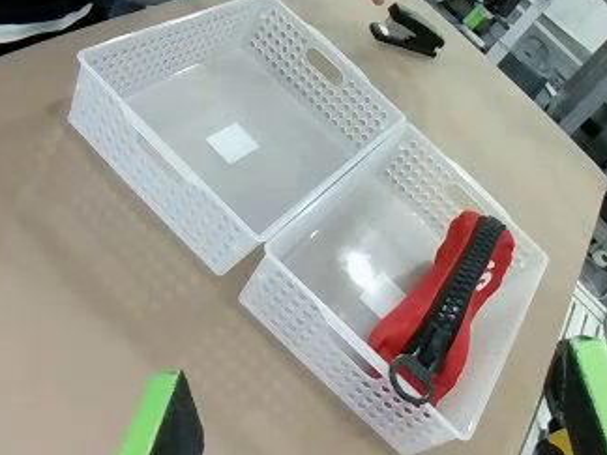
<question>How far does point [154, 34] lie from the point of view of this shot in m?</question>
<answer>0.578 m</answer>
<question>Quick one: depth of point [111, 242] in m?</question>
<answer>0.520 m</answer>
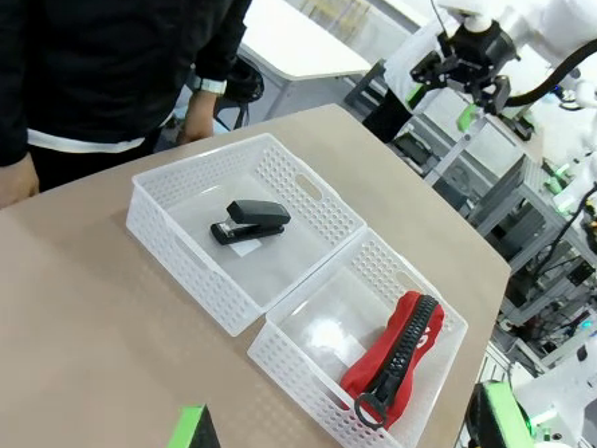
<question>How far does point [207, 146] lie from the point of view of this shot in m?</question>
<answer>0.766 m</answer>
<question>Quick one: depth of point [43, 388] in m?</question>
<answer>0.384 m</answer>
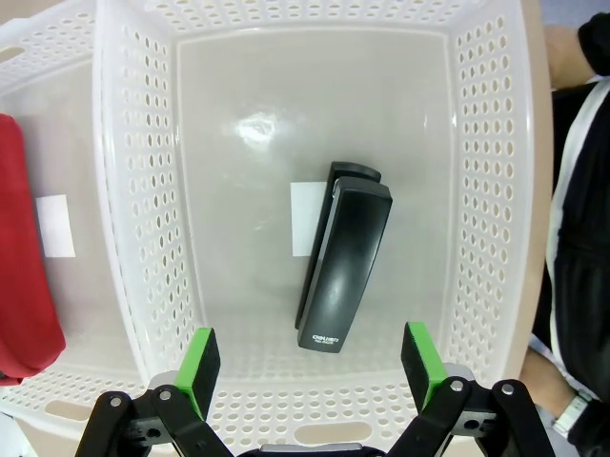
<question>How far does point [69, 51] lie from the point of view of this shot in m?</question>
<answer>0.175 m</answer>
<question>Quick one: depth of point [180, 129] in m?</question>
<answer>0.212 m</answer>
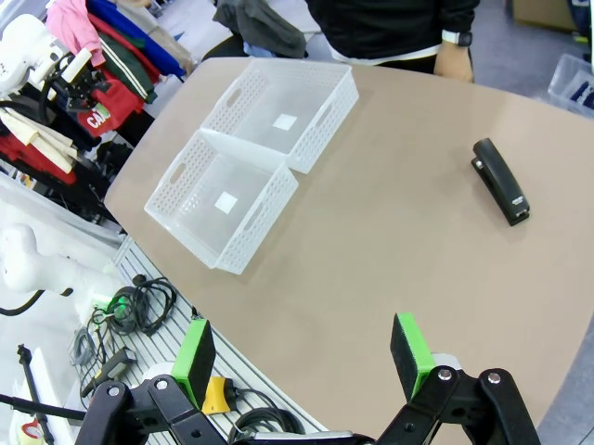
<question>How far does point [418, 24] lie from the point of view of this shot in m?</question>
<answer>0.609 m</answer>
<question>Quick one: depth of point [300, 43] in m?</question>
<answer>2.040 m</answer>
